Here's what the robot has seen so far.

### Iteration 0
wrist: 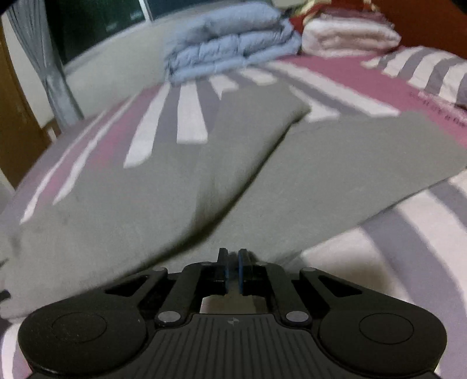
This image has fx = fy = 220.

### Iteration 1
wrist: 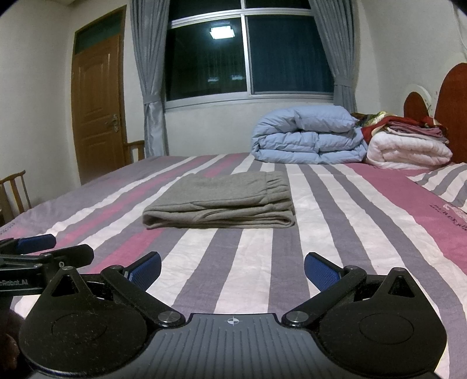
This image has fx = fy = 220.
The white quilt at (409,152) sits 0.73 m from the camera.
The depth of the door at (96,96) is 1.69 m.
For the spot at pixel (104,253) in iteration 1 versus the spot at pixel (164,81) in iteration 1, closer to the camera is the spot at pixel (104,253) in iteration 1.
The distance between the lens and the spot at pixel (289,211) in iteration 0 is 0.19 m.
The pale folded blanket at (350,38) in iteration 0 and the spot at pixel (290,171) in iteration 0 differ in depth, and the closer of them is the spot at pixel (290,171) in iteration 0.
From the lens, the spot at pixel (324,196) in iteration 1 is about 0.50 m away.
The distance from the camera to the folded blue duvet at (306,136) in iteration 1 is 0.90 m.
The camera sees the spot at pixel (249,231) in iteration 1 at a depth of 0.38 m.
